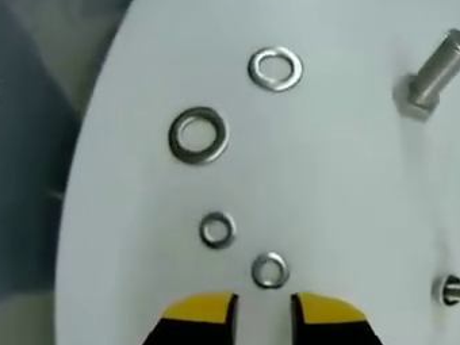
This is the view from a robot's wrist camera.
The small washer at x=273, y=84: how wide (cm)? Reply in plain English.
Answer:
Around 3.5 cm, I'd say.
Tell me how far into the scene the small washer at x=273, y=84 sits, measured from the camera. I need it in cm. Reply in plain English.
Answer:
Depth: 17.1 cm.
